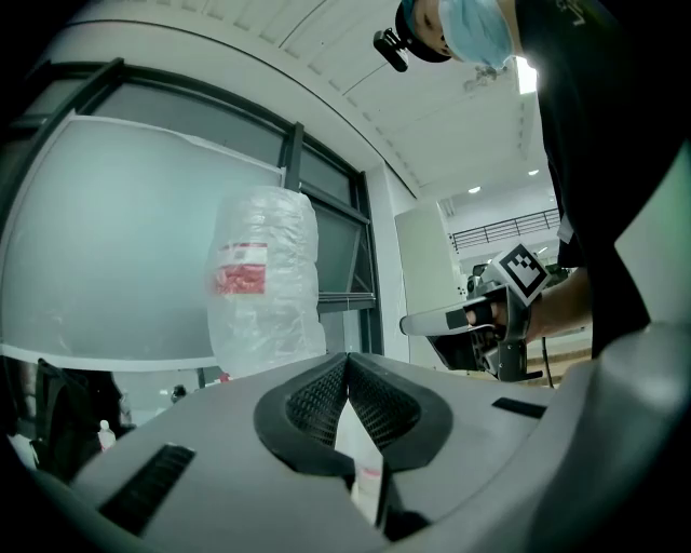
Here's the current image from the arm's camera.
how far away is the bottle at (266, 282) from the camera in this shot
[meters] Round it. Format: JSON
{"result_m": 0.3}
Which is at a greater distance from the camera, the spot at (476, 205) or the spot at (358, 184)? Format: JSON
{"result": "spot at (476, 205)"}
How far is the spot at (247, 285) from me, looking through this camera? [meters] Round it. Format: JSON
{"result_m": 0.3}
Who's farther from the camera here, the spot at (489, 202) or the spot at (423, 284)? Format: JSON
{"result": "spot at (489, 202)"}
